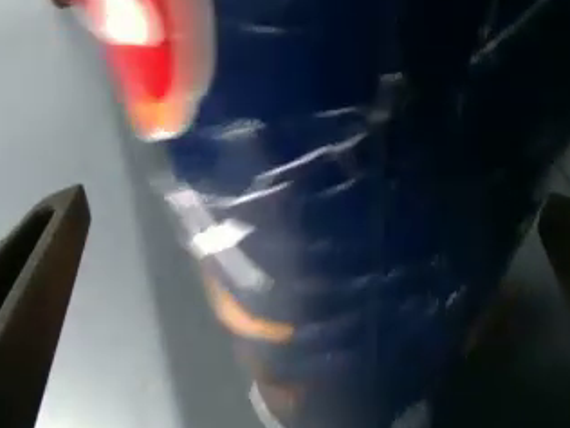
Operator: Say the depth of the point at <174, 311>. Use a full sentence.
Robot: The estimated depth of the point at <174, 311> from the camera is 23.4 centimeters.
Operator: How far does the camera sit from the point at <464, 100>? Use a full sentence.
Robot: The estimated depth of the point at <464, 100> from the camera is 6.3 centimeters.
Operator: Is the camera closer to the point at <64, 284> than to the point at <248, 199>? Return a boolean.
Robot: false
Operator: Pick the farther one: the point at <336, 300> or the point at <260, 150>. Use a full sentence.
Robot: In this photo, of the point at <336, 300> and the point at <260, 150>, the more distant one is the point at <336, 300>.
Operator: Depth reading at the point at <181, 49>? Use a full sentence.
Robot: The depth of the point at <181, 49> is 6.1 centimeters.
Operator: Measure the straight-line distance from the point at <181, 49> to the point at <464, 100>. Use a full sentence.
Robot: The estimated distance from the point at <464, 100> to the point at <181, 49> is 3.0 centimeters.
